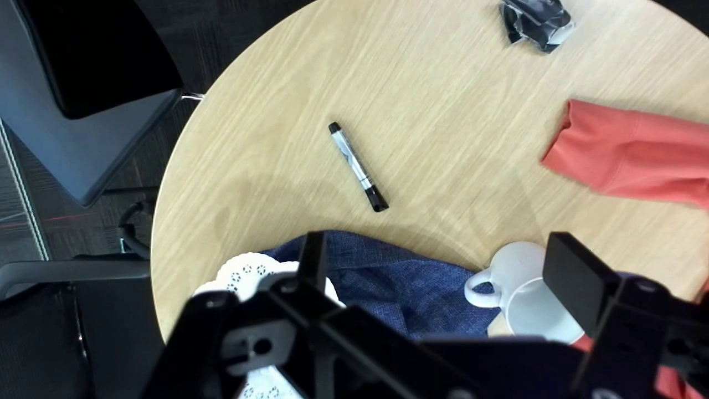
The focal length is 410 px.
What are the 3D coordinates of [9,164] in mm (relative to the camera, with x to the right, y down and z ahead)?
(-1111, -116, 1299)

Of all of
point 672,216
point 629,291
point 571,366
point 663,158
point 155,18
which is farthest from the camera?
point 155,18

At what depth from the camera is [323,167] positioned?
56.1 centimetres

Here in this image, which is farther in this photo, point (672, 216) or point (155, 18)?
point (155, 18)

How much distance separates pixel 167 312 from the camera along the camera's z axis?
64.2 cm

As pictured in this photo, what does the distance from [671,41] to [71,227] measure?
158.1 centimetres

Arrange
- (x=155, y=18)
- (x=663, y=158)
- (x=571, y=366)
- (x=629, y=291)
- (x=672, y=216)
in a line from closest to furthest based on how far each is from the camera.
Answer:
(x=571, y=366) < (x=629, y=291) < (x=663, y=158) < (x=672, y=216) < (x=155, y=18)

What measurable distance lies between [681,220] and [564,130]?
20.1 cm

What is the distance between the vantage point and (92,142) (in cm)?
79.5

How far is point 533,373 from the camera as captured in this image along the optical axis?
3.36 inches

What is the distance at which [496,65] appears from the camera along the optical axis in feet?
1.657

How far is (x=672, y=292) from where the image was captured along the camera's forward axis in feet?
1.808

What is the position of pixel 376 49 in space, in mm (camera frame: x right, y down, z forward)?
(24, -192, 514)

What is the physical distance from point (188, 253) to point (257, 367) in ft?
1.792

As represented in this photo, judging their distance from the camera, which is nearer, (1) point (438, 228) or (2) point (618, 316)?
(2) point (618, 316)

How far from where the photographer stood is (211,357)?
0.288 ft

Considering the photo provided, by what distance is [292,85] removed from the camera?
1.753 feet

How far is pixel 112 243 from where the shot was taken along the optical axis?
1.328 metres

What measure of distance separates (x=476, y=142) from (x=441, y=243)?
0.479 ft

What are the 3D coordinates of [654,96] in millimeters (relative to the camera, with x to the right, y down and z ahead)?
(358, -126, 492)

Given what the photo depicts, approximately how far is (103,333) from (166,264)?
478mm

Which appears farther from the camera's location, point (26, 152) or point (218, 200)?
point (26, 152)

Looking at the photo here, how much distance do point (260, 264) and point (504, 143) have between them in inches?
13.76
